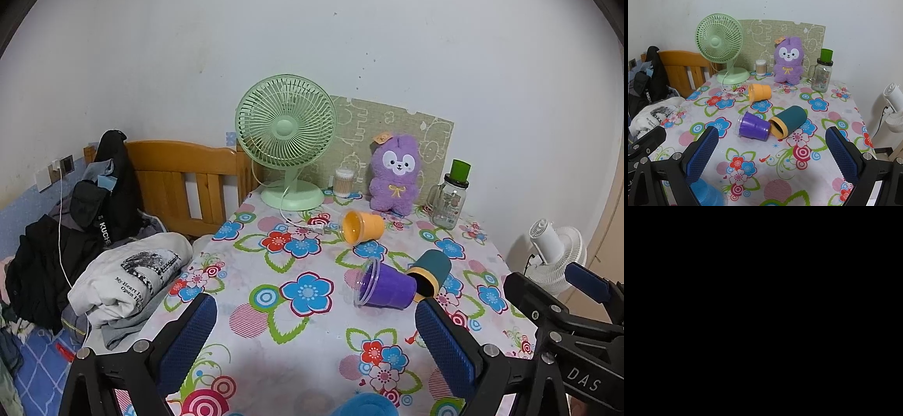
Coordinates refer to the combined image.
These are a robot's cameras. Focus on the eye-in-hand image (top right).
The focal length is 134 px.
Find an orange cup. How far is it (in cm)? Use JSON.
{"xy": [760, 92], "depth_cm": 46.8}
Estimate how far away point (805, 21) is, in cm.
56.8
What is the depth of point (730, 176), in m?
0.25
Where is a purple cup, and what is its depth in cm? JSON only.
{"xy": [754, 126], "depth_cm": 32.1}
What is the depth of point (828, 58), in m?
0.50
